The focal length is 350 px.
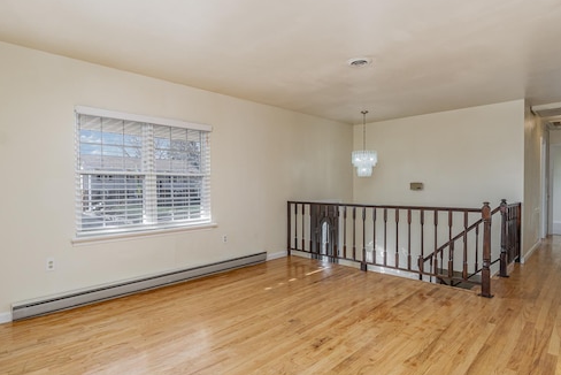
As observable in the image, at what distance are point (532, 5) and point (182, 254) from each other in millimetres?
4126

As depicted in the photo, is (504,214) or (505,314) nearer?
(505,314)

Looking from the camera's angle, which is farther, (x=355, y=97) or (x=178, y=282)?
(x=355, y=97)

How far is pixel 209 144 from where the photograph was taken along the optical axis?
464cm

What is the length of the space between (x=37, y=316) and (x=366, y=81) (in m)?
4.24

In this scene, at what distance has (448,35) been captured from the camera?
9.67 feet

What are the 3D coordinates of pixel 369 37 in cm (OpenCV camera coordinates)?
(76, -128, 299)

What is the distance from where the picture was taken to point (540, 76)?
13.3 feet

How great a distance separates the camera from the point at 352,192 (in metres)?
7.22

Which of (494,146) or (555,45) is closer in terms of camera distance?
(555,45)

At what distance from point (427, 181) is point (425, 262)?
146 cm

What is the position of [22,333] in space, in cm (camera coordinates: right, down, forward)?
(-214, 121, 282)

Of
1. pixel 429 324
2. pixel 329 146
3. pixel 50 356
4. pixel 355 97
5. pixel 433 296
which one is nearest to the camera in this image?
pixel 50 356

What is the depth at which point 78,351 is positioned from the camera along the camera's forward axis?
8.26 feet

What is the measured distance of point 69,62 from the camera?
3.43 meters

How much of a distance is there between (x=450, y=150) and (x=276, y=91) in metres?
3.26

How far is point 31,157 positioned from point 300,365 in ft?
9.86

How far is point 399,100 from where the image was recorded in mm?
5205

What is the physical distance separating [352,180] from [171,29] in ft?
16.8

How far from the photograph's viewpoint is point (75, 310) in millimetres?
3313

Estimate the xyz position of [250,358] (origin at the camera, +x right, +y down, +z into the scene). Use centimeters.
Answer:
(-22, 121, 242)

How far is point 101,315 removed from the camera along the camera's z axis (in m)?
3.19

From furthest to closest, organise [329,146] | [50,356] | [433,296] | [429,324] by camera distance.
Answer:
1. [329,146]
2. [433,296]
3. [429,324]
4. [50,356]
